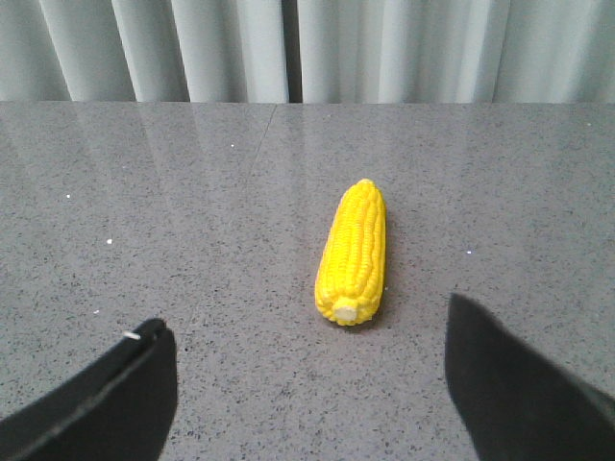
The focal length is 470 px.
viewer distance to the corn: 13.6 inches.
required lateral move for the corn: Right.
